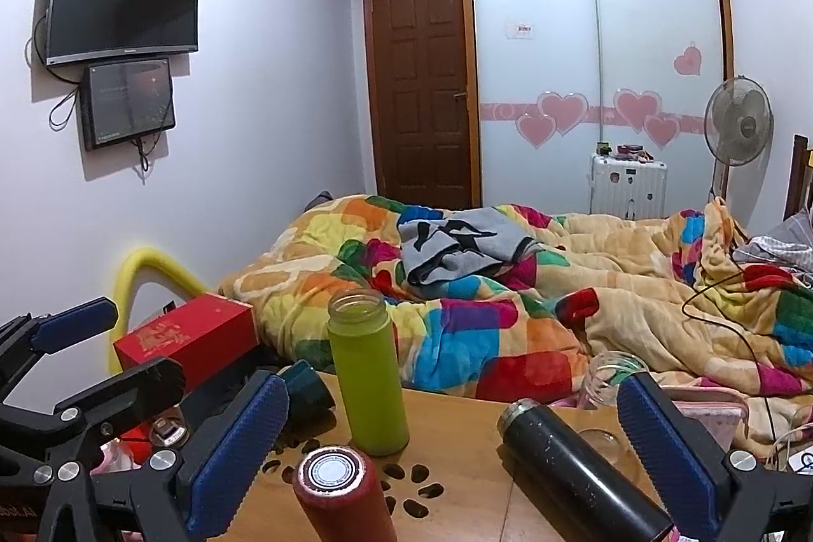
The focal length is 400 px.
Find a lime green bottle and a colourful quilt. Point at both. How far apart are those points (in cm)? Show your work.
Lime green bottle: at (361, 331), depth ≈ 33.7 cm
Colourful quilt: at (777, 325), depth ≈ 57.3 cm
Difference across the image ≈ 73.2 cm
Depth difference = 57.3 − 33.7 = 23.6 cm
Total distance = √(difference across the image² + depth difference²) = √(73.2² + 23.6²) = 76.9 cm
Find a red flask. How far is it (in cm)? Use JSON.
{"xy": [336, 483], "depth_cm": 22.1}
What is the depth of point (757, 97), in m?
1.240
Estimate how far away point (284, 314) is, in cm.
72.8
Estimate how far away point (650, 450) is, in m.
0.089
